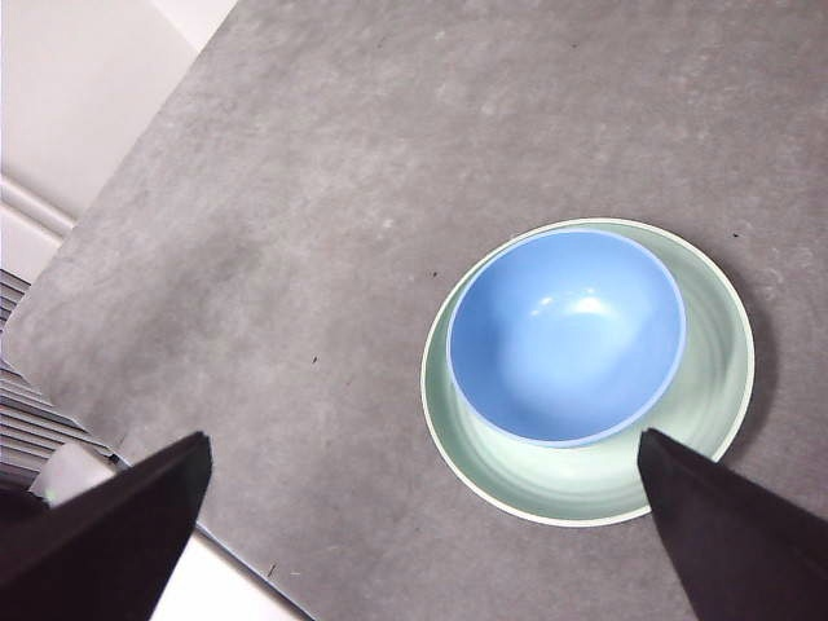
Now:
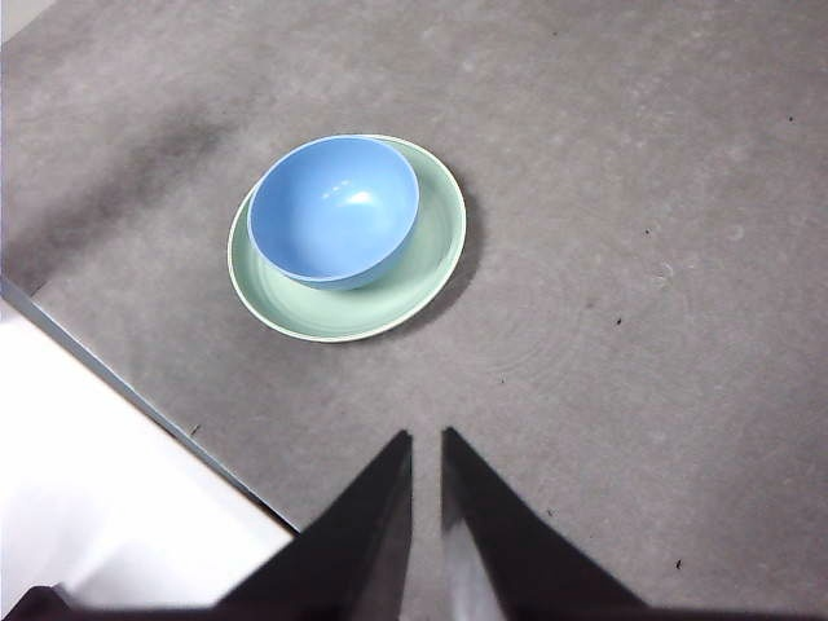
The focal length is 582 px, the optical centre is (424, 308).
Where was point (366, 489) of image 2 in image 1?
on the gripper
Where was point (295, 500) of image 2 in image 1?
out of view
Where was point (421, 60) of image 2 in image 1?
[439, 118]
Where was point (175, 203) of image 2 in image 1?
[230, 328]
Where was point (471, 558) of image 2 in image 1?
on the gripper
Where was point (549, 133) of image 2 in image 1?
[590, 153]
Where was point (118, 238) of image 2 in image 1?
[184, 375]
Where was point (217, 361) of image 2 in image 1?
[284, 488]
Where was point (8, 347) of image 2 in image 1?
hidden
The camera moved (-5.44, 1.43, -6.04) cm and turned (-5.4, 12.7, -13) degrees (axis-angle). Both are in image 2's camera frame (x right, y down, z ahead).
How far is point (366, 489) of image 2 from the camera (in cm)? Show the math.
Same point in image 1: it moves with the camera, so can't triangulate
Depth by eye ~ 9.5 cm
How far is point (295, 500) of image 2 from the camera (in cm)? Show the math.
Same point in image 1: out of view, so can't triangulate
Depth by eye ~ 41.3 cm
